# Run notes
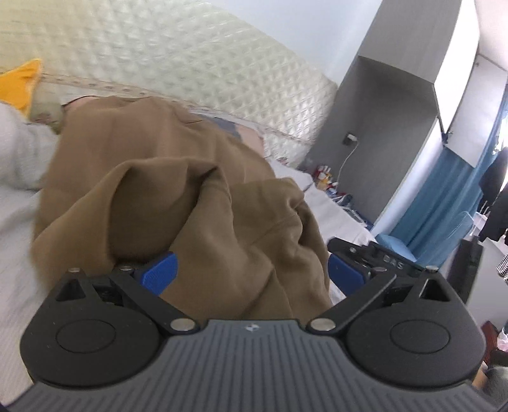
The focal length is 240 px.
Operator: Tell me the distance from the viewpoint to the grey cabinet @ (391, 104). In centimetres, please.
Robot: 123.8 cm
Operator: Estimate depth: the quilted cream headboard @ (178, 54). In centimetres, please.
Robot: 58.2 cm
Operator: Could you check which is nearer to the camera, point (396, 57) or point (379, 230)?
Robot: point (396, 57)
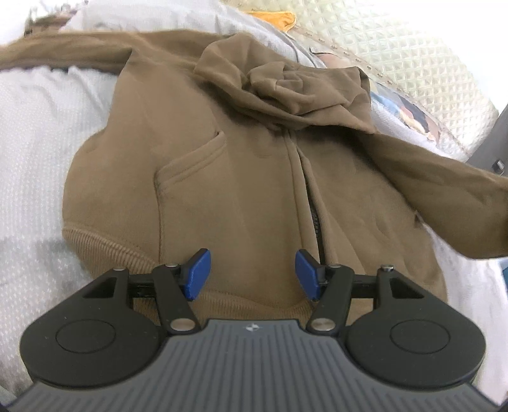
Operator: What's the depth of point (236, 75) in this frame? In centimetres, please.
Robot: 35.3 cm
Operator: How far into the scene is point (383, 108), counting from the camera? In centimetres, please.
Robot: 56.2 cm
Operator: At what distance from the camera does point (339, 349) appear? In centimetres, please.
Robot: 5.0 cm
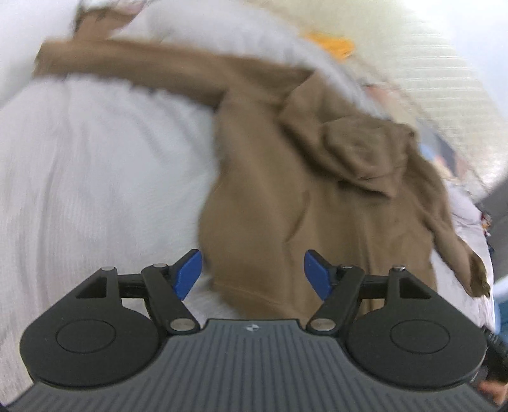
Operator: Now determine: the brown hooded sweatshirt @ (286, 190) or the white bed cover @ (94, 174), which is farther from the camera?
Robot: the brown hooded sweatshirt
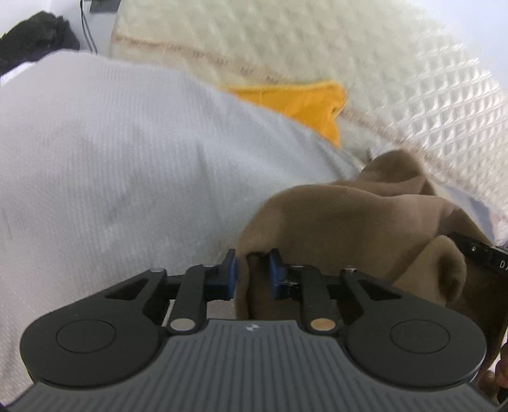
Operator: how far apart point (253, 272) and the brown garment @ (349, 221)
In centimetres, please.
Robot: 6.8 cm
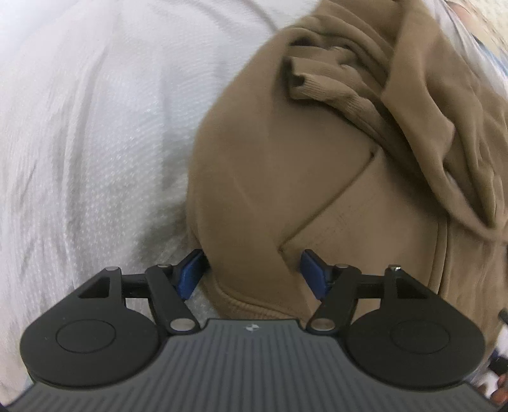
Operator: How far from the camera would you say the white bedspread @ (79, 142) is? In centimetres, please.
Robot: 17.6 cm
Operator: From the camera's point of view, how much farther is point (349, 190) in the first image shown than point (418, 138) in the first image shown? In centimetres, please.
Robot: 30.1 cm
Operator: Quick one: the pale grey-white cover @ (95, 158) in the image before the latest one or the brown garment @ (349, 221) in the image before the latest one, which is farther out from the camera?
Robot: the pale grey-white cover
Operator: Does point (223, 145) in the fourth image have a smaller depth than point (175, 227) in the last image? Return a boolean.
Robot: false
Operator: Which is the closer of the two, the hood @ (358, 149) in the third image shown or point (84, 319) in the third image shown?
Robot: point (84, 319) in the third image shown
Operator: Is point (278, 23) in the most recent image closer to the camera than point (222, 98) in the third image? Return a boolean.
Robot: true
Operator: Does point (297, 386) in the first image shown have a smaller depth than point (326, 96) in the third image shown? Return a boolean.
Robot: true
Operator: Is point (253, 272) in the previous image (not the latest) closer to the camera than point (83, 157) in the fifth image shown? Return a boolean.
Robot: true
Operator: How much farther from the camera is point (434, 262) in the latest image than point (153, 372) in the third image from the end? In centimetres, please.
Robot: 15.8 cm
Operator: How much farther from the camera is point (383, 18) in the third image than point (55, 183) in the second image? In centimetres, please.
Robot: 43.6 cm
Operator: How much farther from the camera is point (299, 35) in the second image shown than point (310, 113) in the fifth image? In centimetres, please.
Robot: 55.1 cm
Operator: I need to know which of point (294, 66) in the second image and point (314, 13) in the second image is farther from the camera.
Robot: point (314, 13) in the second image
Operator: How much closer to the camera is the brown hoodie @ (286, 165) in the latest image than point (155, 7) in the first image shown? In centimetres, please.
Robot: 27.2 cm
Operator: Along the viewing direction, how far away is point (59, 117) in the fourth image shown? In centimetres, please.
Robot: 20.5 cm
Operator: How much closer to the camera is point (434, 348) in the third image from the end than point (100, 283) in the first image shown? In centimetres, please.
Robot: 3.7 cm
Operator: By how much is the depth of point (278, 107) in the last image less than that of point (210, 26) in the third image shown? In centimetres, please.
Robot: 33.1 cm
